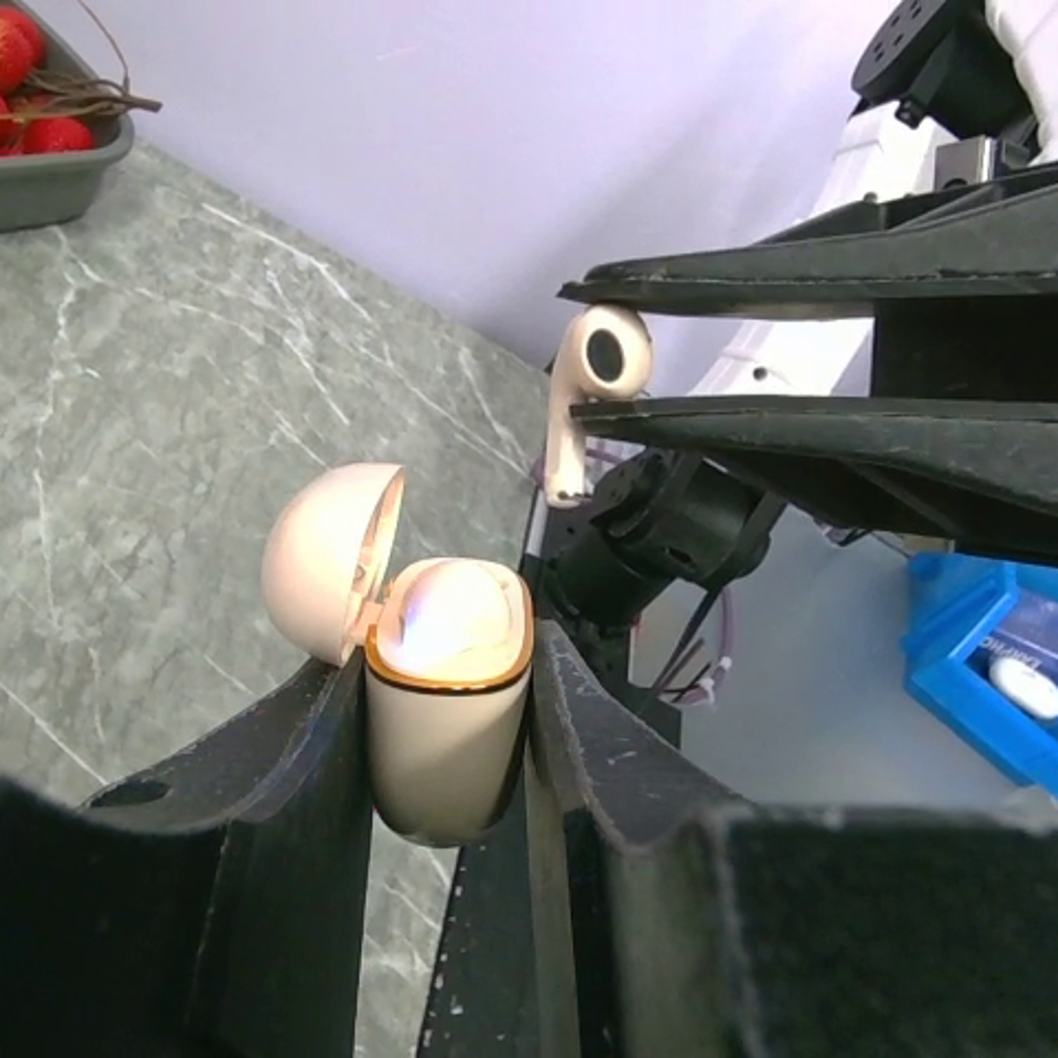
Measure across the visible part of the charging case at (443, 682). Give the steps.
Physical span ≈ 5.1 cm
Endpoints: (327, 475), (508, 797)
Span in the image = √((508 - 327)² + (797 - 475)²) = 369 px
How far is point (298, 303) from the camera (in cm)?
62.6
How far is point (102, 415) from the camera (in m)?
0.472
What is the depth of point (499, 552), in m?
0.564
